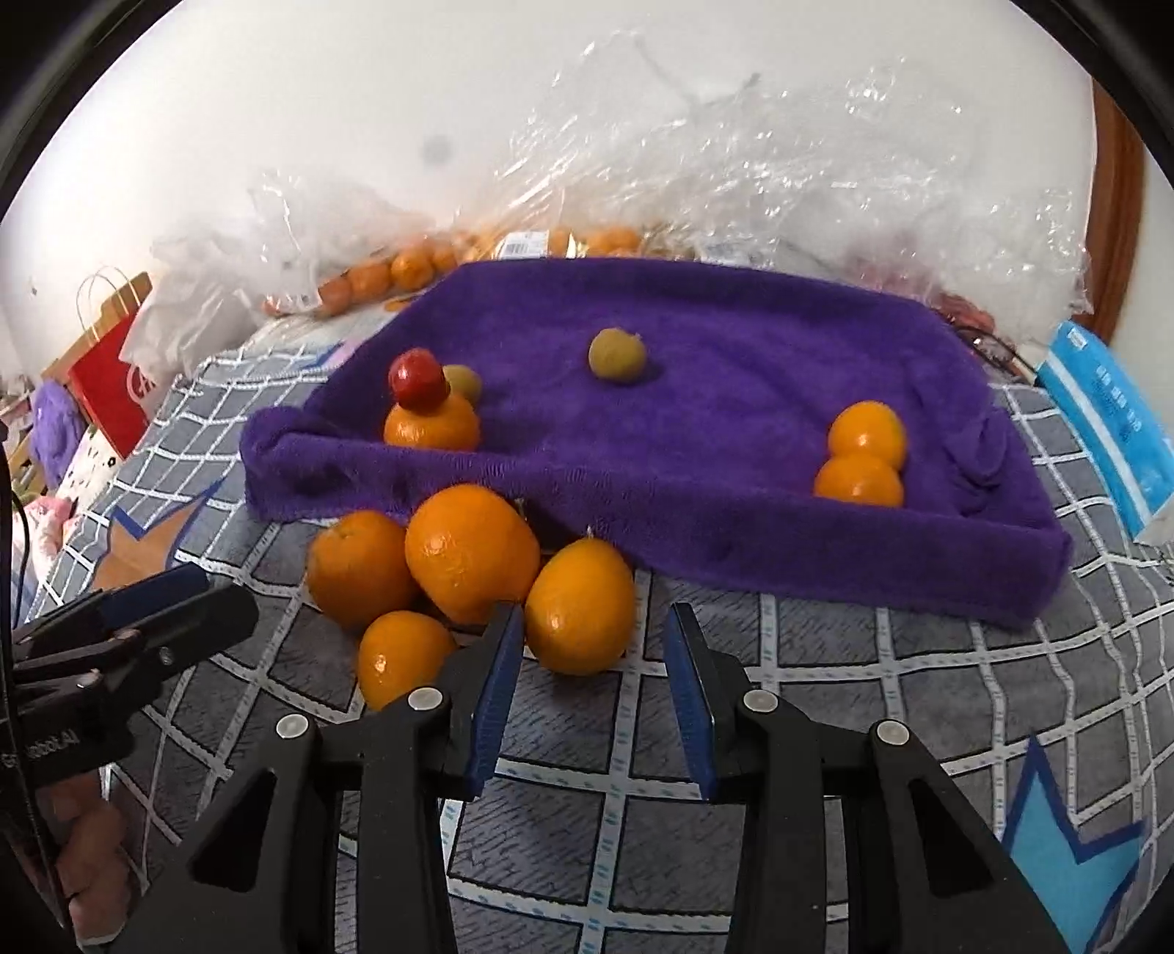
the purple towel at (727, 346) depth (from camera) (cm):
24
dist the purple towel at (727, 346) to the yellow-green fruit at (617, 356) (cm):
7
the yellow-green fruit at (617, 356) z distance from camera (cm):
21
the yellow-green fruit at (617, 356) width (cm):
3
